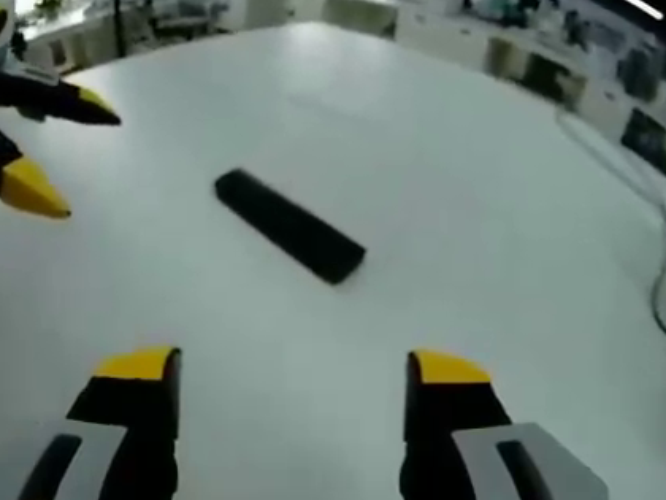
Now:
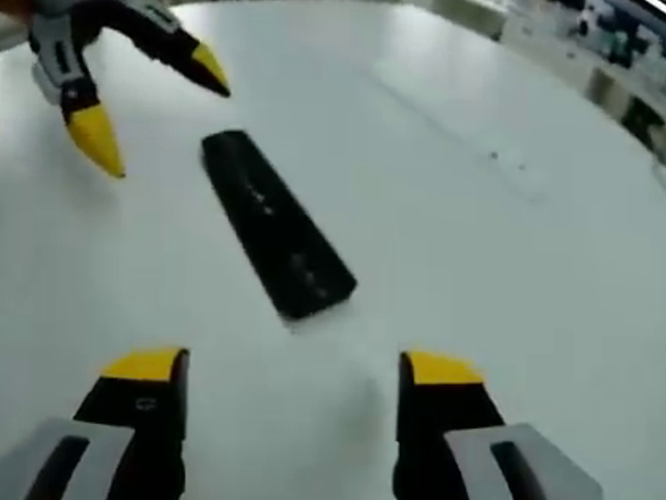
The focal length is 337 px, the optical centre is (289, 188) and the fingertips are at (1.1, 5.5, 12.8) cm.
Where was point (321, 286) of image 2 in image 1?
[336, 259]
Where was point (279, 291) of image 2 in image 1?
[314, 266]
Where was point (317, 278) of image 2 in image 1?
[333, 252]
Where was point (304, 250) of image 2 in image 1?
[315, 233]
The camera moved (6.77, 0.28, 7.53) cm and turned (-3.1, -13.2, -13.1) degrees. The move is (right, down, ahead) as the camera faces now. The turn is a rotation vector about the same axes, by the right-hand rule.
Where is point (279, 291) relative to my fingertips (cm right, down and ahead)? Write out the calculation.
In image 1: (314, 266)
Lens distortion: small
With the camera's turn undone = (314, 266) rotated by (3.1, 13.2, 13.1) degrees = (376, 262)
Shift in x = 376 − 279 = 97 px
Pixels from centre = 376 − 289 = 87 px
Depth = (focal length × move right − pixels from centre × move ahead) / shift = (337 × 6.77 − 87 × 7.53) / 97 = (2281.49 − 655.11) / 97 = 1626.38 / 97 = 16.8 cm
Right of the camera ≈ -0.5 cm
Down from the camera ≈ 5.3 cm
From the fingertips = (right, down, depth) − fingertips = (-0.5, 5.3, 16.8) − (1.1, 5.5, 12.8) = (-1.6, -0.2, 4.0) cm
If I closed now, would that point be between the fingertips? no
